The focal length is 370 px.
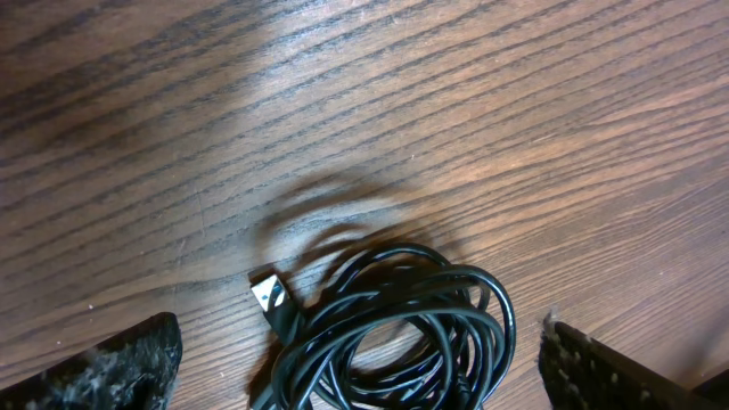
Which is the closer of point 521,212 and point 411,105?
point 411,105

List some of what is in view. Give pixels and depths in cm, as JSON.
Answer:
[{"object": "silver-tipped plug", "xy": [270, 298], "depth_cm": 15.2}, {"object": "coil", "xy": [393, 335], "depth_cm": 20.0}]

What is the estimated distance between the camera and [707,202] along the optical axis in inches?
9.69

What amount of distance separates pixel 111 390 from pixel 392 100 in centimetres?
11.8

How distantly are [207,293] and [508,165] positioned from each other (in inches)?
5.69

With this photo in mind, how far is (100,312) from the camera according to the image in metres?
0.14

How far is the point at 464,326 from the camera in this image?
172mm

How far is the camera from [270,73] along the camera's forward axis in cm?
12.2

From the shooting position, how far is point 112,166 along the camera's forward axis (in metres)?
0.12

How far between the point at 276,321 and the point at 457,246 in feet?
0.31

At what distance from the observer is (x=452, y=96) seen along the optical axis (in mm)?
148

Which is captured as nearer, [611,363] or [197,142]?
[611,363]

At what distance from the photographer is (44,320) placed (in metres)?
0.13

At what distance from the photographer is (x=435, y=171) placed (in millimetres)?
161

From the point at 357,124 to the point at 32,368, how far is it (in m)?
0.15

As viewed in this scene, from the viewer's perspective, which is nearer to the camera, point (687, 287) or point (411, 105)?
point (411, 105)

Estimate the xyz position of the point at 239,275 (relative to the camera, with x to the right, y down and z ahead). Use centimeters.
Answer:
(-5.2, 2.9, 15.2)

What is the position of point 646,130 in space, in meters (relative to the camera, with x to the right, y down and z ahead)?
(0.149, -0.040, 0.195)
